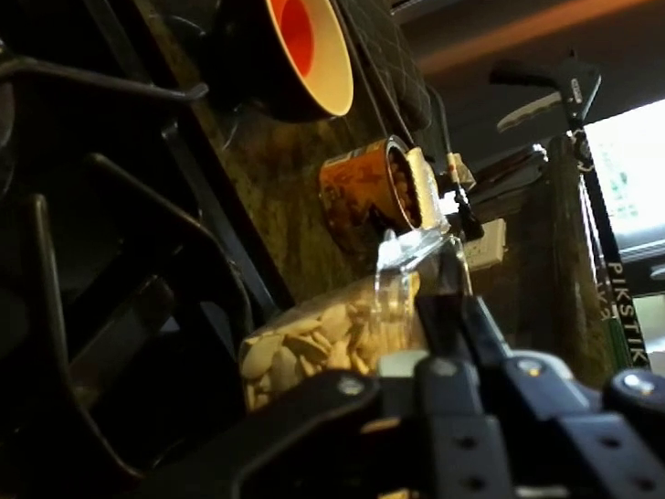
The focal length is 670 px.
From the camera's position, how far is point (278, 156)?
48.6 centimetres

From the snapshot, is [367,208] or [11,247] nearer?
[11,247]

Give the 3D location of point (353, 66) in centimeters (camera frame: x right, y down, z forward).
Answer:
(1.9, -16.1, 59.6)

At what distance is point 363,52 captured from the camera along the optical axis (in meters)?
0.630

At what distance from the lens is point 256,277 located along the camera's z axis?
0.347m

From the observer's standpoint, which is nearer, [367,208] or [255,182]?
[255,182]

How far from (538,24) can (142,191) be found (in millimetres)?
1856

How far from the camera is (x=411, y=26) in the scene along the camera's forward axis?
6.382ft

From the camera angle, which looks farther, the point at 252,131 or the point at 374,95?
the point at 374,95

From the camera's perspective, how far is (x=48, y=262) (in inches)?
7.63

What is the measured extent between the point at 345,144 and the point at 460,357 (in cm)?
48.4

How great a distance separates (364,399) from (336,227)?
1.355 ft

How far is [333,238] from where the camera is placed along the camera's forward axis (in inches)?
21.02

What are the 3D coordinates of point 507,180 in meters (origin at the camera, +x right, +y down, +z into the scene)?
(0.260, -0.102, 1.004)

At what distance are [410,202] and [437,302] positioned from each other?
1.320ft

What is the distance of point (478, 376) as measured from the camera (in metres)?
0.133

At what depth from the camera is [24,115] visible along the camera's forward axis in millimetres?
293

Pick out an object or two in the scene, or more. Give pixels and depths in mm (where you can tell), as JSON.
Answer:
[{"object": "red cup", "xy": [294, 30]}, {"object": "black bowl", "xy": [244, 39], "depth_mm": 392}, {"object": "can", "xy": [362, 195], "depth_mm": 513}]
